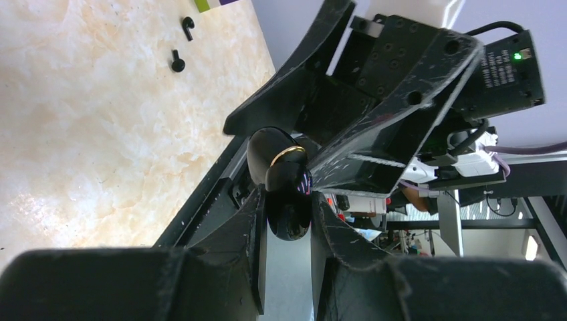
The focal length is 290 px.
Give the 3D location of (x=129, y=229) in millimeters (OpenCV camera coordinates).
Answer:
(-166, 72, 300)

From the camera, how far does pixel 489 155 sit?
418 mm

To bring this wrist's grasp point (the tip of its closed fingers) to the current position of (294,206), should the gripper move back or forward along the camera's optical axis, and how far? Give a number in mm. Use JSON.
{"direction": "back", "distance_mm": 20}

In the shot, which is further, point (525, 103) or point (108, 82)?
point (108, 82)

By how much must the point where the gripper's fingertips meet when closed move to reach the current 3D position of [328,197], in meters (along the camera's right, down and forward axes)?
(0.137, 0.107, 0.835)

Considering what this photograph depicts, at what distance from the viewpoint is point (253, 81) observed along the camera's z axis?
1.907 ft

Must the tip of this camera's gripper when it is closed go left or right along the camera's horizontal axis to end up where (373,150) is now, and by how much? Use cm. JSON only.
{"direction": "right", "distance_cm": 5.0}

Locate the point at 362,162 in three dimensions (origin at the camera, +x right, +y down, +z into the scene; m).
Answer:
(0.045, 0.001, 0.173)

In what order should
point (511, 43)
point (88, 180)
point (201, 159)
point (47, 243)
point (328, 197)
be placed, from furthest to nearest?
1. point (328, 197)
2. point (201, 159)
3. point (88, 180)
4. point (47, 243)
5. point (511, 43)

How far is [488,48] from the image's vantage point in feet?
0.70

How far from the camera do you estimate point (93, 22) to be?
284mm

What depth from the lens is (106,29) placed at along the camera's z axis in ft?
0.97

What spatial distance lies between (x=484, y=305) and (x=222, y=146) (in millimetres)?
453

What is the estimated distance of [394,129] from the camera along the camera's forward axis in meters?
0.17

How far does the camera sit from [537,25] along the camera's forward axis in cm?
55.4

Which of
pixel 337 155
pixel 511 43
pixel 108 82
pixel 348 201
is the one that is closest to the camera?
pixel 337 155

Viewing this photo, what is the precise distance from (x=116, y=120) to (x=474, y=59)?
0.31 m

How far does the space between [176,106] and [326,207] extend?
12.49 inches

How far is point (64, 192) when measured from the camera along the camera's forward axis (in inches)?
9.69

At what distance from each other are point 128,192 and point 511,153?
0.85 meters

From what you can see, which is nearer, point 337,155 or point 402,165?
point 337,155

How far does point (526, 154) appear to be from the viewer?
71.4 centimetres

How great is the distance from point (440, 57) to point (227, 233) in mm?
142

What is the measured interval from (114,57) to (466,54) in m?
0.32

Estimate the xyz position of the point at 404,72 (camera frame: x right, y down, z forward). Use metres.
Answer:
(0.072, -0.055, 0.179)

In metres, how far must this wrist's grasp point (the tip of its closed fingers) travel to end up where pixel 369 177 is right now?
0.07

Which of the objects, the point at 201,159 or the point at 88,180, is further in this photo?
the point at 201,159
